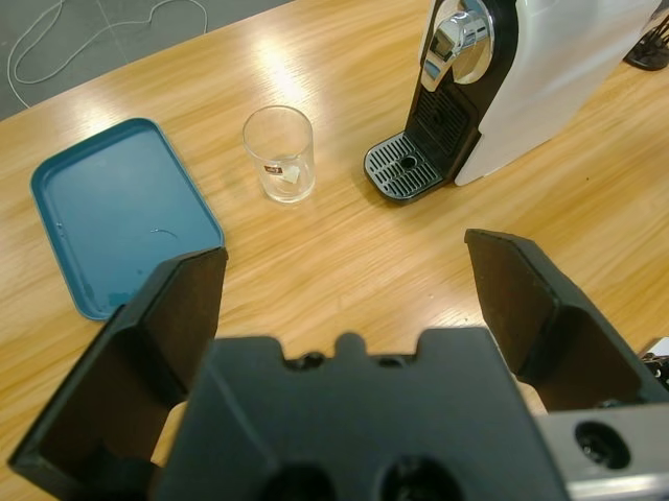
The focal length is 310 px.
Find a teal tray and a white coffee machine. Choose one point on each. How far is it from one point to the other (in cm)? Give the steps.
Teal tray: at (116, 209), depth ≈ 37.4 cm
White coffee machine: at (544, 73), depth ≈ 25.4 cm
Gap in the image plane ≈ 44.9 cm
Depth gap = 37.4 - 25.4 = 12.0 cm
Total distance = √(gap in the image plane² + depth gap²) = √(44.9² + 12.0²) = 46.5 cm
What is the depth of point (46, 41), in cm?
143.6
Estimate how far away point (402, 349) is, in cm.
33.5
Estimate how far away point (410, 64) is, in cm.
46.3
